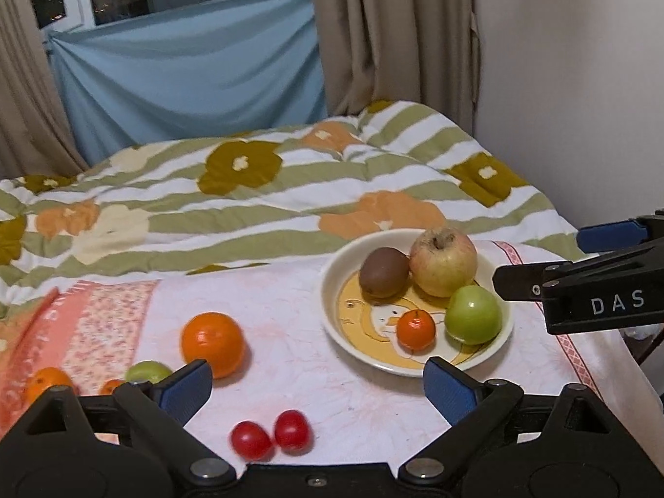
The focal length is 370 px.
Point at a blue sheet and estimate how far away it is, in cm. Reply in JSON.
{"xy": [238, 63], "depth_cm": 129.6}
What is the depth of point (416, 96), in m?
1.267
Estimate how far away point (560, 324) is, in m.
0.122
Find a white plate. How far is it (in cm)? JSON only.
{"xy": [365, 319], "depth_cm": 36.6}
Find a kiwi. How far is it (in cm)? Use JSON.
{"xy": [384, 273], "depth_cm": 36.8}
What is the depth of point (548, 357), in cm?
30.9
